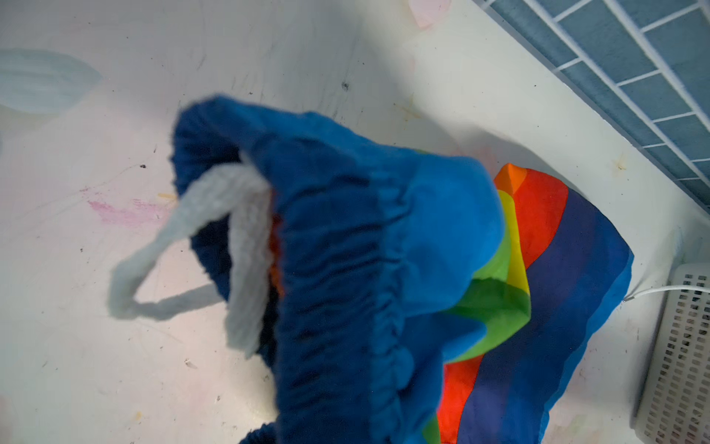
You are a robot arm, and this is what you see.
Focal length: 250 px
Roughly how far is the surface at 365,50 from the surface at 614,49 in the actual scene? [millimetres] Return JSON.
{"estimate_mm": 269}

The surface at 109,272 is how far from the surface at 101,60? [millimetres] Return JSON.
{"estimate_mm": 122}

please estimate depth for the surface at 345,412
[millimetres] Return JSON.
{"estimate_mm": 73}

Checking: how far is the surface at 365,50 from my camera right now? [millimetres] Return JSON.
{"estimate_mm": 205}

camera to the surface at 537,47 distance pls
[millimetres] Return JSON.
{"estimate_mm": 273}

